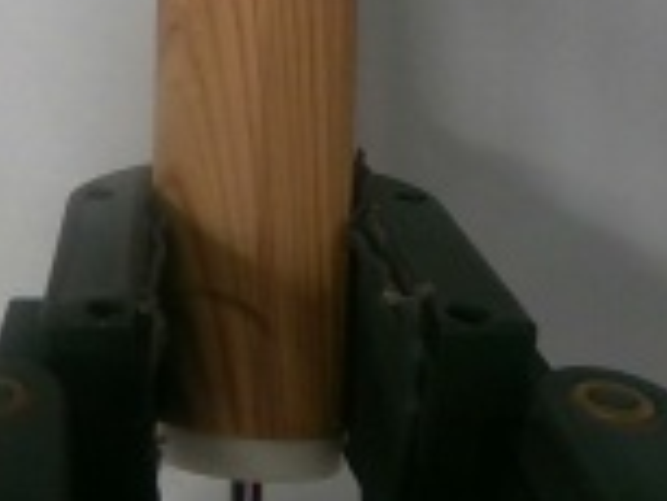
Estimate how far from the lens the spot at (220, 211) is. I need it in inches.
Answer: About 3.7 in from the camera.
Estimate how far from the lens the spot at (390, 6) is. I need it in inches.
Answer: About 5.3 in from the camera.
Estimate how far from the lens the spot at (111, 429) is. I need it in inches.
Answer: About 3.0 in from the camera.
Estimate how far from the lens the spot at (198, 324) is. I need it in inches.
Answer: About 3.7 in from the camera.
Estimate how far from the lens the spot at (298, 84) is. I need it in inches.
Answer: About 3.7 in from the camera.
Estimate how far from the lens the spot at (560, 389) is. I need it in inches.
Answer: About 3.1 in from the camera.
